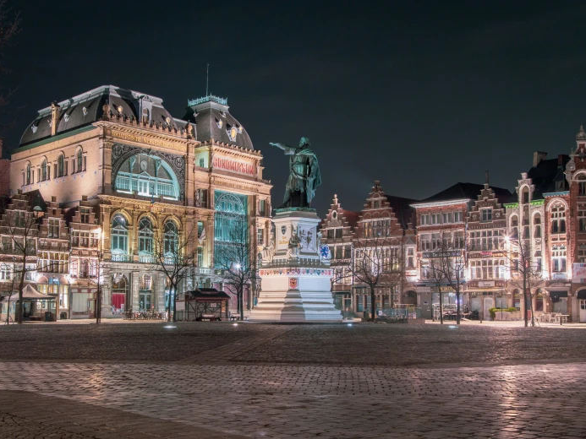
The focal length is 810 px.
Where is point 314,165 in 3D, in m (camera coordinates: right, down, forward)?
(1.22, -2.97, 44.99)

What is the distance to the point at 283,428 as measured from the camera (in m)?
9.30

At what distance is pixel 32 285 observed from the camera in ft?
239

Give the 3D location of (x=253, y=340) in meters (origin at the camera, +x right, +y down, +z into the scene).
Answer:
(-1.29, 3.94, 26.38)

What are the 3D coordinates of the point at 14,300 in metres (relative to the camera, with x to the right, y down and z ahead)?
(-21.16, 6.21, 61.49)

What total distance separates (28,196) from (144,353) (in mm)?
59689

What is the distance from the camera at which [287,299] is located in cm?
4247

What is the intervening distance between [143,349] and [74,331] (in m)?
15.3

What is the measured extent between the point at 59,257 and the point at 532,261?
44.0 m

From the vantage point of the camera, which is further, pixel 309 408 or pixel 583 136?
pixel 583 136

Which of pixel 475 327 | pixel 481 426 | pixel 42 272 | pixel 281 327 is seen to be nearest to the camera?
pixel 481 426

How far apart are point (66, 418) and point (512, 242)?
69.9 metres

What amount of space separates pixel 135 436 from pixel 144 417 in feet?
4.51

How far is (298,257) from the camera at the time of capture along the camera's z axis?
1683 inches

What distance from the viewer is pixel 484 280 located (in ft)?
259

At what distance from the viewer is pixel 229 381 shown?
14385 mm

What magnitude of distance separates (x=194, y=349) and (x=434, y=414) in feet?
43.6

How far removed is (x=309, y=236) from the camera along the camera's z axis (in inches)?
1723

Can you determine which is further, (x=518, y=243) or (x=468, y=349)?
(x=518, y=243)

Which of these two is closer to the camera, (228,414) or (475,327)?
(228,414)

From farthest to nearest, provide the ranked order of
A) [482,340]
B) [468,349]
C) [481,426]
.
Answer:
1. [482,340]
2. [468,349]
3. [481,426]

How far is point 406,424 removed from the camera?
9564 mm

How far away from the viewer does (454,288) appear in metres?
72.2
